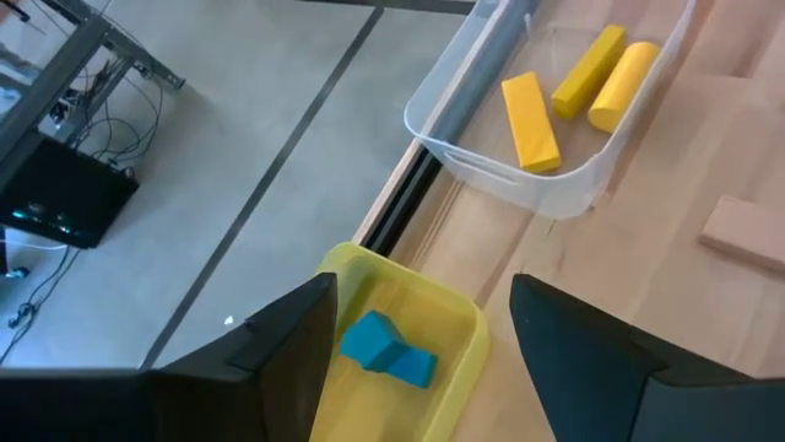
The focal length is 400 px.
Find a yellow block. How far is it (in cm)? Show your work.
Pixel: (590, 73)
Endpoints: (557, 114), (624, 30)
Span in the image = sqrt((624 - 557)**2 + (114 - 30)**2) = 107 px
Real span ~ 7.9 cm
Distance = focal length * real span / span in the image = 400 * 7.9 / 107 = 29.5 cm
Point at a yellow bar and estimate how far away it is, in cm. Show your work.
Pixel: (615, 98)
Endpoints: (610, 77), (635, 92)
Span in the image = sqrt((635 - 610)**2 + (92 - 77)**2) = 29 px
Real span ~ 2.1 cm
Distance = focal length * real span / span in the image = 400 * 2.1 / 29 = 29.0 cm
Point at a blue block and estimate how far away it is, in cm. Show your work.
Pixel: (374, 345)
Endpoints: (354, 324), (391, 364)
Span in the image = sqrt((391 - 354)**2 + (364 - 324)**2) = 54 px
Real span ~ 3.9 cm
Distance = focal length * real span / span in the image = 400 * 3.9 / 54 = 28.9 cm
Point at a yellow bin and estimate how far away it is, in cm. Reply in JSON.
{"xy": [374, 409], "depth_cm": 29.9}
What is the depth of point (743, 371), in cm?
21.7
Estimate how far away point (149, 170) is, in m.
2.26
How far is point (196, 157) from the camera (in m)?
2.10
